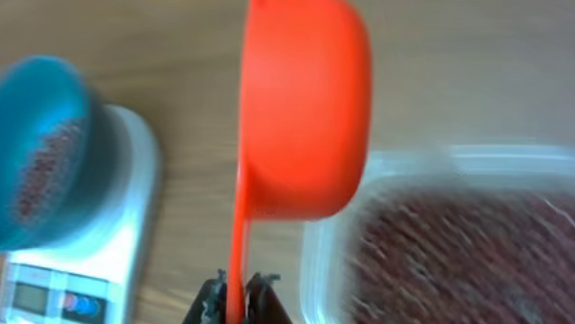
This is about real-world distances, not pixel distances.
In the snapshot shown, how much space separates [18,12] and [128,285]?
1.615 feet

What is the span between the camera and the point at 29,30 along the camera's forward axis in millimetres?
581

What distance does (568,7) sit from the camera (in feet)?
0.955

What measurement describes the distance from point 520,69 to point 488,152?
59mm

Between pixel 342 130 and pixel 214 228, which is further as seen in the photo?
pixel 214 228

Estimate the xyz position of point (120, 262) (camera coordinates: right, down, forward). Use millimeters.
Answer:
(-138, 83, 355)

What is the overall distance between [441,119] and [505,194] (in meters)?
0.074

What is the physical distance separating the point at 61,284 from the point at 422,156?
12.57 inches

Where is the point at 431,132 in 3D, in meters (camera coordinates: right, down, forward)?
(0.096, -0.020, 0.304)

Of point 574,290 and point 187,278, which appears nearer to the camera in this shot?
point 574,290

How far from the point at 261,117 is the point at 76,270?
34.8cm

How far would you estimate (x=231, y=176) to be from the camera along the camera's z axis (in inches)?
14.26

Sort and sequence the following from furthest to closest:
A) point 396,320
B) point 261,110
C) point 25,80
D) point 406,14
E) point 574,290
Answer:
point 25,80
point 406,14
point 396,320
point 574,290
point 261,110

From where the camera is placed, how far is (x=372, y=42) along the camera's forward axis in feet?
1.128

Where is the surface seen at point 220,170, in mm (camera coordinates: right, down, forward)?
(-57, 7, 368)

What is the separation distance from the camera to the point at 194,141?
0.390 metres

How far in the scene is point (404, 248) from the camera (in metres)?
0.256

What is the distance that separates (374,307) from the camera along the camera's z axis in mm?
253

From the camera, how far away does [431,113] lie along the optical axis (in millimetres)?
308

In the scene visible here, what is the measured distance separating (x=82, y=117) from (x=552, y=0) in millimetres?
334

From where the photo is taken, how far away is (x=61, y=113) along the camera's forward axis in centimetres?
40.7

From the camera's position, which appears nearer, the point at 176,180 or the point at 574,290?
the point at 574,290

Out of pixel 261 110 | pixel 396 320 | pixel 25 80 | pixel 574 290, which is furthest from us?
pixel 25 80
